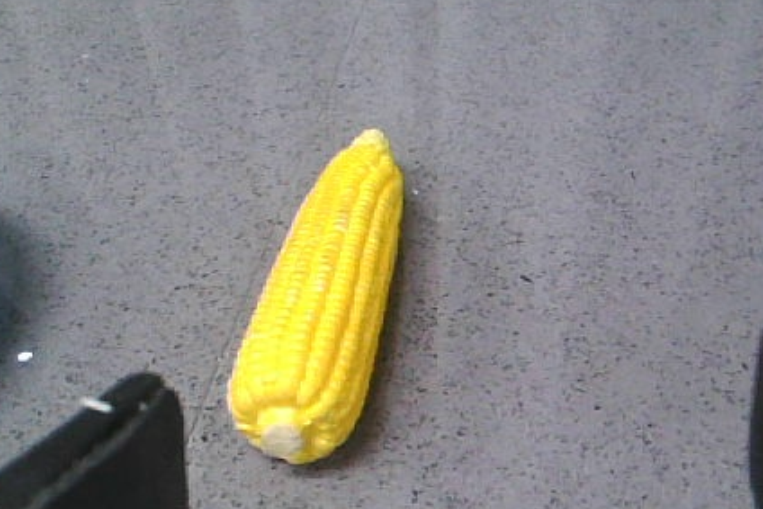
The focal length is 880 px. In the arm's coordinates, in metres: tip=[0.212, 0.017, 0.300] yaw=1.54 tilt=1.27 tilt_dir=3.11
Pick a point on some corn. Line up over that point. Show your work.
Corn: at (326, 301)
Going straight down, the gripper lands: below the image
Offset right in the image ≈ -0.056 m
Offset up in the image ≈ 0.160 m
Image right, in the arm's axes = (cos(yaw), sin(yaw)) = (cos(1.54), sin(1.54)) = (0.031, 1.000)
Image up, in the arm's axes = (-sin(yaw), cos(yaw)) = (-1.000, 0.031)
Move = offset right × image right + offset up × image up = -0.056 × (0.031, 1.000) + 0.160 × (-1.000, 0.031) = (-0.162, -0.051) m
Target = tip + move = (0.212, 0.017) + (-0.162, -0.051) = (0.050, -0.034) m
Length of the move = √((-0.162)² + (-0.051)²) = 0.170 m
Lined up before moving (within 0.02 m)? 0.170 ≥ 0.02, so no
